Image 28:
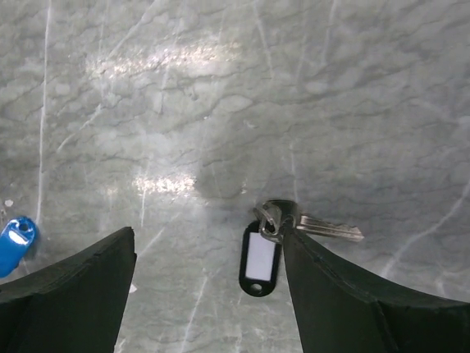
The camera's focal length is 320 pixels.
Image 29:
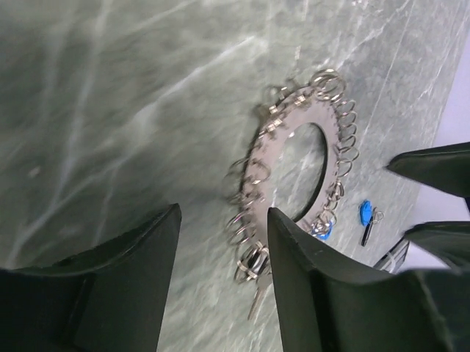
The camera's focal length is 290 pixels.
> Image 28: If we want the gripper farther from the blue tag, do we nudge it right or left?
Right.
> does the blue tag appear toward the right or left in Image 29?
Right.
